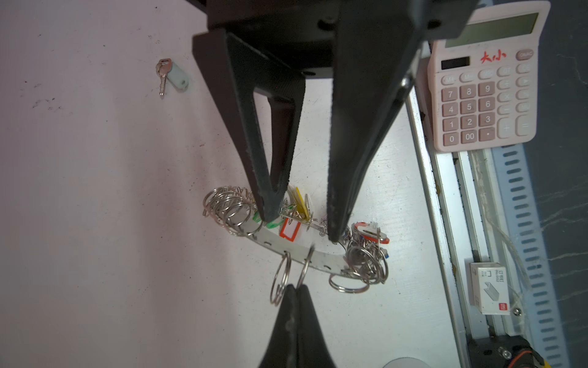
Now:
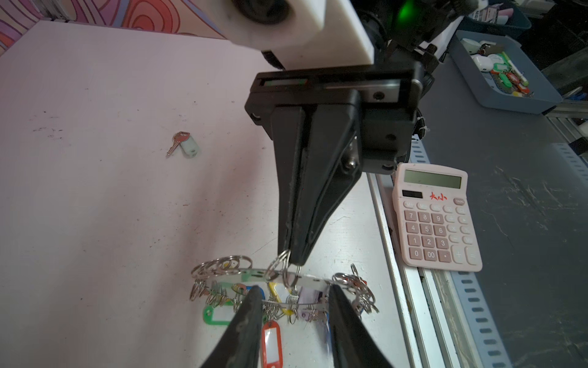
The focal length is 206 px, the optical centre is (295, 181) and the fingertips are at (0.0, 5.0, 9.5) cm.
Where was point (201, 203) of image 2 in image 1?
[215, 139]
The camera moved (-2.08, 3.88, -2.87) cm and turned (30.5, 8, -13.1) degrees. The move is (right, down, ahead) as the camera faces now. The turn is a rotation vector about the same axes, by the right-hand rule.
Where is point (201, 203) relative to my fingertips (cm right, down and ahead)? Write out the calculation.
Same point in image 1: (215, 139)
Lens distortion: small, but non-square pixels can throw off triangulation
Estimated depth ≈ 30.9 cm
Right of the camera ≈ -14.0 cm
Down from the camera ≈ 3.1 cm
Offset = (right, down, depth) - fingertips = (-14.0, 3.1, 30.9) - (0.0, 5.0, 9.5) = (-14.0, -1.9, 21.4) cm
Between the fingers? no
